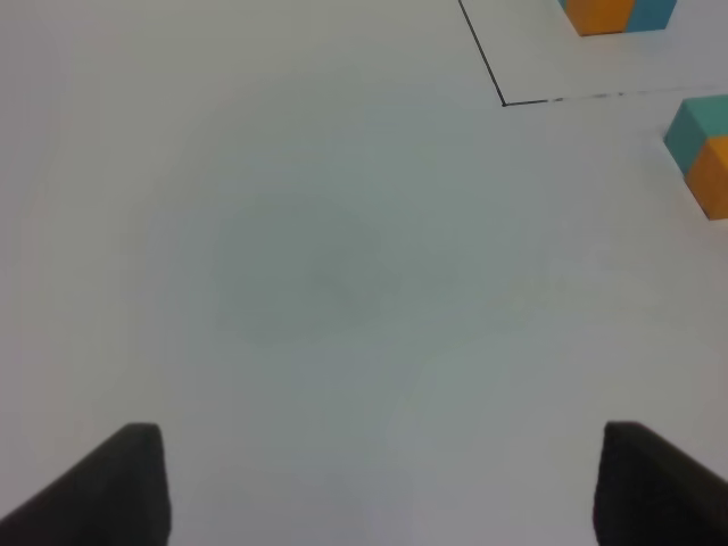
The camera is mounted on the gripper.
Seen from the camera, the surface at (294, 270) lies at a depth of 441 millimetres.
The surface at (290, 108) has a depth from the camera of 531 millimetres.
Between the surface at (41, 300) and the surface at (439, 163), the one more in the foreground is the surface at (41, 300).
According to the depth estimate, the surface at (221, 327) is 416 millimetres from the camera.
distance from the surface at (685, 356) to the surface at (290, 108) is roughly 324 millimetres
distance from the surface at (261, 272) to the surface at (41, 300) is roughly 133 millimetres
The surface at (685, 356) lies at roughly 404 millimetres from the camera.
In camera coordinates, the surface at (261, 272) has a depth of 440 millimetres.
